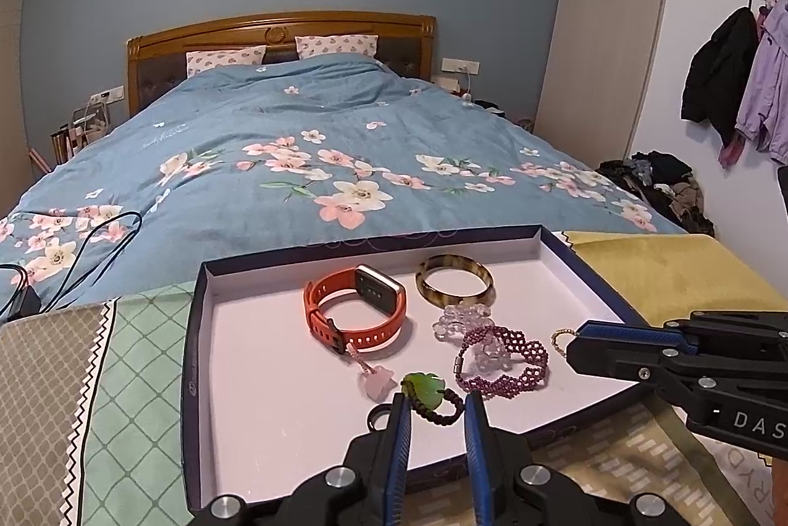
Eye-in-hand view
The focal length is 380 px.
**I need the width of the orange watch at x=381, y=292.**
66 millimetres

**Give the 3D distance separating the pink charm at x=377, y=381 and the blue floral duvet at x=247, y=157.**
575 millimetres

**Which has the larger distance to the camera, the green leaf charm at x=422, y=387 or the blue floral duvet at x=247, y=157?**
the blue floral duvet

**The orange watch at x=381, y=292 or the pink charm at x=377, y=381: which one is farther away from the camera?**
the orange watch

